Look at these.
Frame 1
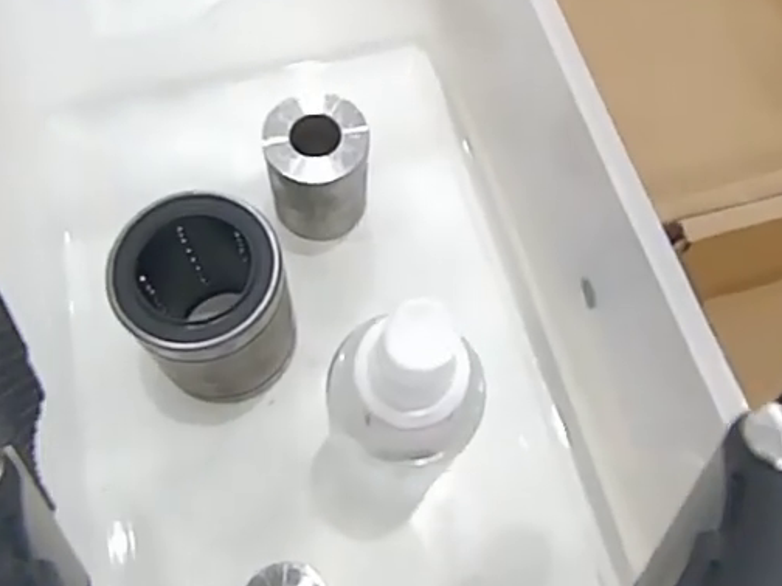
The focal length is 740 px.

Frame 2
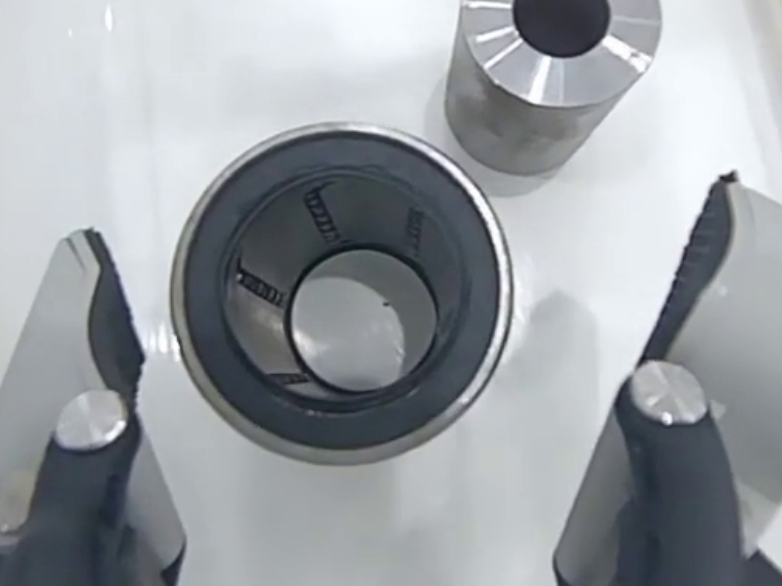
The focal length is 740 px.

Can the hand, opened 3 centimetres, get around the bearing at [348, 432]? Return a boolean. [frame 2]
False
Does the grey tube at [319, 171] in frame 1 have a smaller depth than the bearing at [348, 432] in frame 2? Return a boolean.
False
